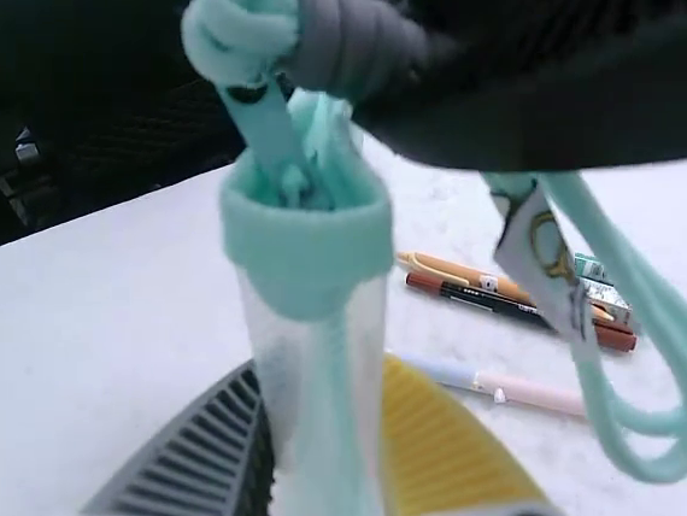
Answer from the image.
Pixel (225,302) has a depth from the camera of 38.5 cm.
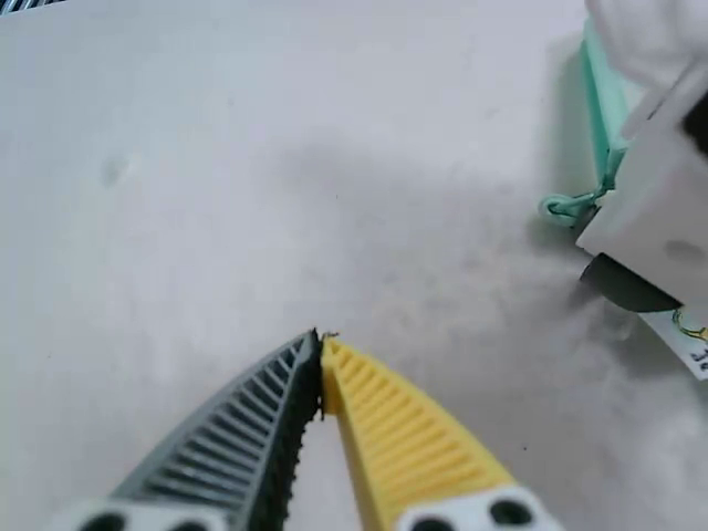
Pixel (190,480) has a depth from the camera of 8.6 cm.
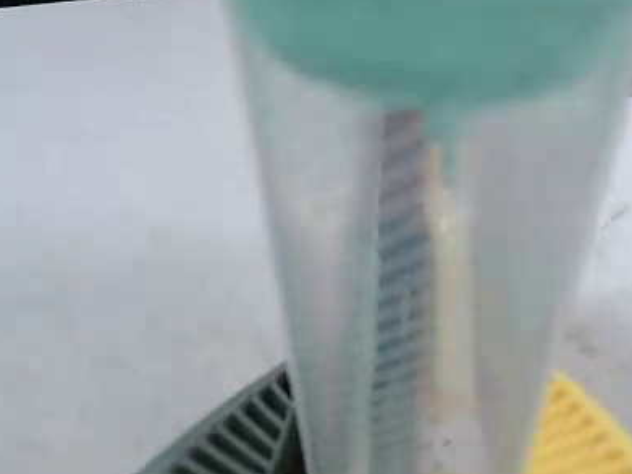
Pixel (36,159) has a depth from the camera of 35.5 cm.
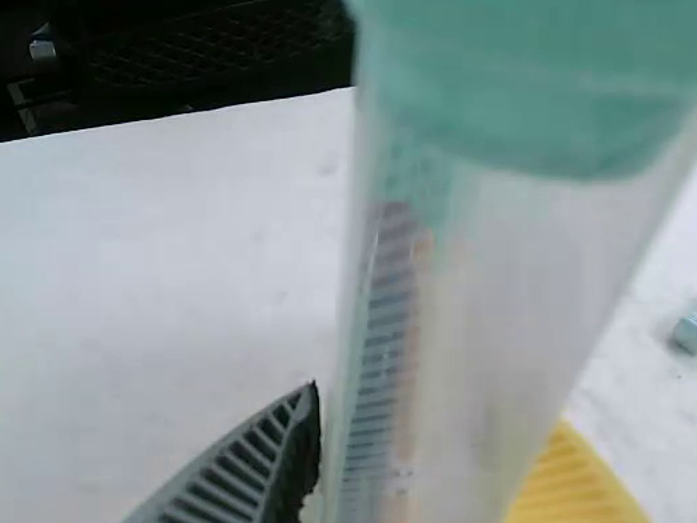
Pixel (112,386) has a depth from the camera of 27.8 cm.
